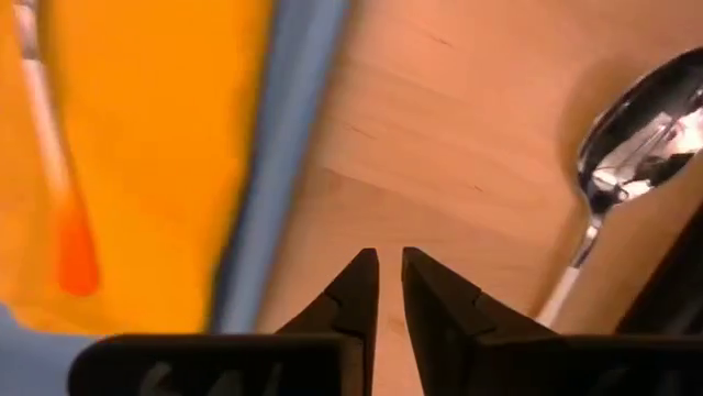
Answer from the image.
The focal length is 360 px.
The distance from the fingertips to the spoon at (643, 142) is 112 millimetres.
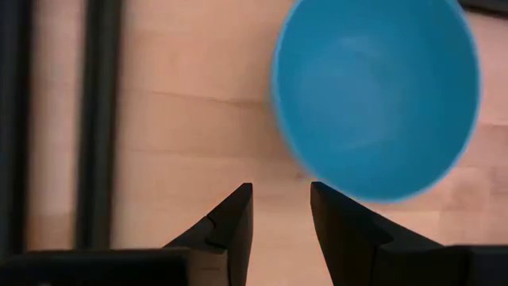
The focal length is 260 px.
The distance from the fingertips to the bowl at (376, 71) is 177 millimetres.
